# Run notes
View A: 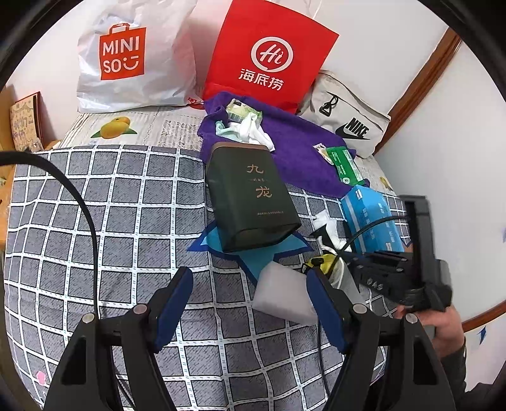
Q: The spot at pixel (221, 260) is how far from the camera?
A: 216 mm
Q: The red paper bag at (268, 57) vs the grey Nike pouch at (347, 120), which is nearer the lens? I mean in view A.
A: the red paper bag
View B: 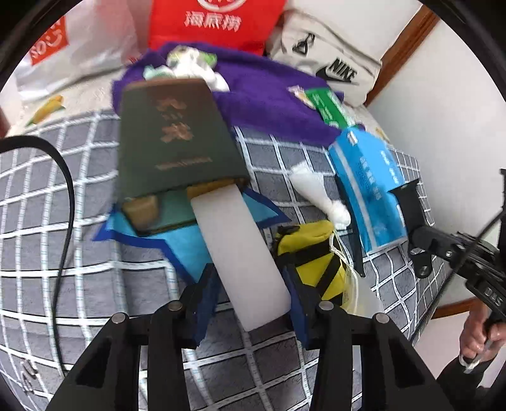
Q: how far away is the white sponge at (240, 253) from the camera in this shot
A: 105 mm
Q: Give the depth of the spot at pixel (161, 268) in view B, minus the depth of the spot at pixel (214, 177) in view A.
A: -88 mm
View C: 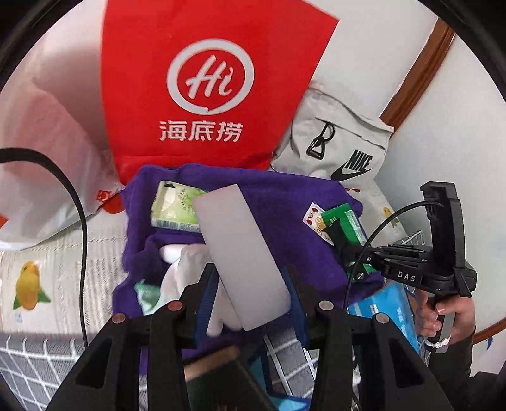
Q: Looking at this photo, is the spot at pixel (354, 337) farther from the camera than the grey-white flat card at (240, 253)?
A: nope
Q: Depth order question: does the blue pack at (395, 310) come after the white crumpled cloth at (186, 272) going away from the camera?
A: yep
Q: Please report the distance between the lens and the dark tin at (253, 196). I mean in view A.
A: 197 mm
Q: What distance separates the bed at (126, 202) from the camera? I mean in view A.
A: 201 mm
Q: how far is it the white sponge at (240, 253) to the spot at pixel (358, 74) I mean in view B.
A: 515 mm
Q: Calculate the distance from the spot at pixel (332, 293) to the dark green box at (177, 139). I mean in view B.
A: 162 mm
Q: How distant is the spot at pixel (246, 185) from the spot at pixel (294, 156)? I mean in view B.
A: 126 mm
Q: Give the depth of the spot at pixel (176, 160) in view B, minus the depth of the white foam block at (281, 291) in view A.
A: -86 mm
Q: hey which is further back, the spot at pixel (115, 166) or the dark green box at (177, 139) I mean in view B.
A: the spot at pixel (115, 166)
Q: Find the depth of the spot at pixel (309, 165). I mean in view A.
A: 368 mm
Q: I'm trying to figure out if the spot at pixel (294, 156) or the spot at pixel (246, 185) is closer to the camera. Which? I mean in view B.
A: the spot at pixel (246, 185)
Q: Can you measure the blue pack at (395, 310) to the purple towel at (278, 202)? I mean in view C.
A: 243 mm
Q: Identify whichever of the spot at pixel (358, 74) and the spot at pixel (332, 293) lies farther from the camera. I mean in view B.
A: the spot at pixel (358, 74)
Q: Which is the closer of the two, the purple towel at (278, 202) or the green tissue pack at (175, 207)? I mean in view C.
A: the green tissue pack
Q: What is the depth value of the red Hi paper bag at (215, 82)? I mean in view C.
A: 154 mm
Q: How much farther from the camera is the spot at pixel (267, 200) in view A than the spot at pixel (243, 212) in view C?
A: 92 mm
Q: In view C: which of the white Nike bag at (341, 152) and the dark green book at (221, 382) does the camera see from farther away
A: the white Nike bag
